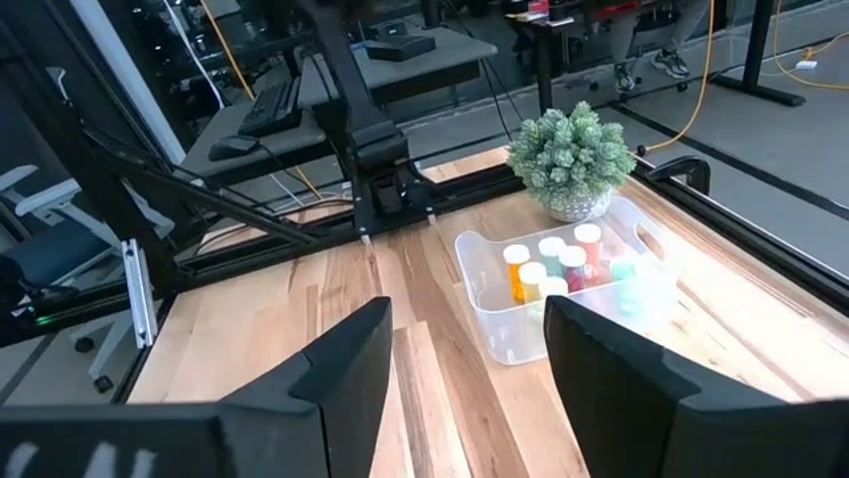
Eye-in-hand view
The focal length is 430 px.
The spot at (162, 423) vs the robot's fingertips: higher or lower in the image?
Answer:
Lower.
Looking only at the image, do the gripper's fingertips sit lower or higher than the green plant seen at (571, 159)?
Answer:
Lower.
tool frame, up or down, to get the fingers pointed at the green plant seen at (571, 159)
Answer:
Down.
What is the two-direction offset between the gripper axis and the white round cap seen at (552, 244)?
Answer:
Right 11.4 cm; down 11.1 cm.
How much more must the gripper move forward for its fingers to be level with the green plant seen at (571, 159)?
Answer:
Approximately 41.2 cm.
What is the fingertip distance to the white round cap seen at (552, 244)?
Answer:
Approximately 36.3 cm.
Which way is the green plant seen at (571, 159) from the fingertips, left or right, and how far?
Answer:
Right 15.0 cm.
